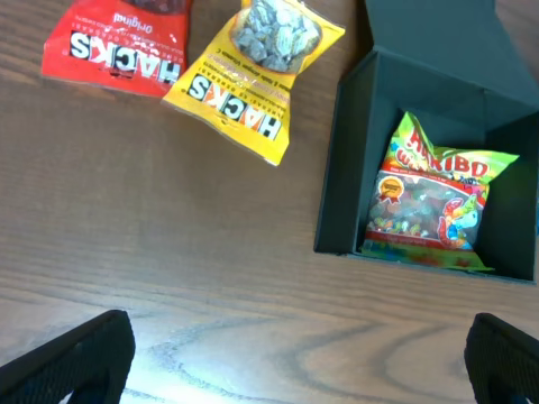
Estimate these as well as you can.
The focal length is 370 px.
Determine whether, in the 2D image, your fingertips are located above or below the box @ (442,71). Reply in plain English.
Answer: In the 2D image, the fingertips are below the box @ (442,71).
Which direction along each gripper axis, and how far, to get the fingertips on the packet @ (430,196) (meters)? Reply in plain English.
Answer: It's 0.138 m right, 0.088 m down and 0.270 m forward in the gripper's frame.
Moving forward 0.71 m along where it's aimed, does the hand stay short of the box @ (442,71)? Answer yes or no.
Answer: No
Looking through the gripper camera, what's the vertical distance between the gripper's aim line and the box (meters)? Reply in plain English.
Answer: Shift 0.034 m up to line up.
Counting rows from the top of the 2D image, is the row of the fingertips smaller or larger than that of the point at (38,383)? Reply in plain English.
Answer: The row number is smaller for the fingertips.
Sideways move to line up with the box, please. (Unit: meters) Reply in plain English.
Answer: Probably 0.135 m right.
